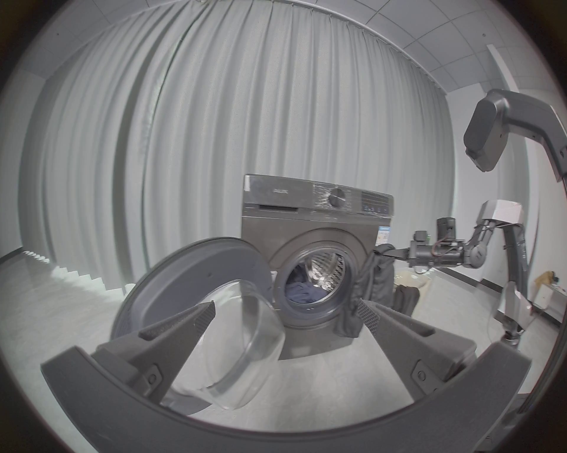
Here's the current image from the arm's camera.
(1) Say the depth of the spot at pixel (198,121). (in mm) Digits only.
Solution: 783
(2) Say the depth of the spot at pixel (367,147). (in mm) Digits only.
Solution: 1075
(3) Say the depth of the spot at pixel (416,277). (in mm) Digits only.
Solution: 927
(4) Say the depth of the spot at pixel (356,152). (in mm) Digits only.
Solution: 1045
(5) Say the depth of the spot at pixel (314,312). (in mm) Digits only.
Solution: 596
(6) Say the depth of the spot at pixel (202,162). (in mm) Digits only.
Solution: 862
